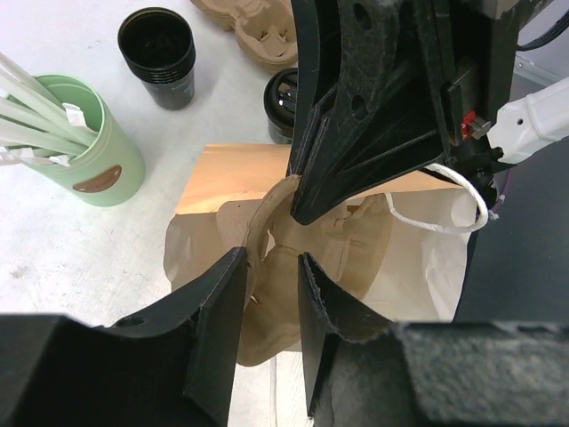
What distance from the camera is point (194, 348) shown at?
0.07 metres

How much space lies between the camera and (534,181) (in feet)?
1.92

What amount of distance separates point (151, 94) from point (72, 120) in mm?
211

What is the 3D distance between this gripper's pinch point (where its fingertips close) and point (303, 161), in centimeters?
5.0

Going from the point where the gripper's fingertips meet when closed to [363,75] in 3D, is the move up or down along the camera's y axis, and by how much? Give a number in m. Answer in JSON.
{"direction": "up", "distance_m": 0.063}

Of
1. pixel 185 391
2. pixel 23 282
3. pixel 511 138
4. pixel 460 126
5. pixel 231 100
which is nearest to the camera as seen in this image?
pixel 185 391

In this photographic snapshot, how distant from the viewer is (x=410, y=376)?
0.03 meters

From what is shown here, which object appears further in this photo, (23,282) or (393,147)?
(23,282)

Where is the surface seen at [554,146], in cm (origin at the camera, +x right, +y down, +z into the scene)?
(47.7, -12.5, 60.6)

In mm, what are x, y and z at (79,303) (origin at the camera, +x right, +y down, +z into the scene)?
(-270, 114, 460)

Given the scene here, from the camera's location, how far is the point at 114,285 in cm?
47.0

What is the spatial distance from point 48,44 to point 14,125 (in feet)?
0.95

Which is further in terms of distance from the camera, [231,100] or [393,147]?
[231,100]

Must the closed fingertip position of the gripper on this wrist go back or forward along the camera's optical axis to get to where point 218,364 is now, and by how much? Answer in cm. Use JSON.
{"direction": "back", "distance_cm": 5.8}

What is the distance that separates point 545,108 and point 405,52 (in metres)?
0.35

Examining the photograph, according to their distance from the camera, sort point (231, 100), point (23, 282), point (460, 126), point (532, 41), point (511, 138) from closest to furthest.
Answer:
point (460, 126)
point (511, 138)
point (23, 282)
point (231, 100)
point (532, 41)

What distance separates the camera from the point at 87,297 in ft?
1.52

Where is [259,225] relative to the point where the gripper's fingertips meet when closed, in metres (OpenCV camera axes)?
(-0.006, -0.013, 0.011)

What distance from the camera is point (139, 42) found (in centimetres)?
45.1

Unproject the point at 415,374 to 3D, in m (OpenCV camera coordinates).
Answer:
(0.012, 0.014, 0.030)

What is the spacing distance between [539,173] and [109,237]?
0.69m

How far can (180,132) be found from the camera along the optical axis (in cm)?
53.0

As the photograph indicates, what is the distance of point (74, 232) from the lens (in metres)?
0.48

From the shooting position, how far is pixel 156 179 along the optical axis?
20.06 inches

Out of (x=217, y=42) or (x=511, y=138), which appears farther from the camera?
(x=217, y=42)

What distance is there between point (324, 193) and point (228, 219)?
6.1 centimetres

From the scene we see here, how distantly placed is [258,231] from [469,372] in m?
0.13
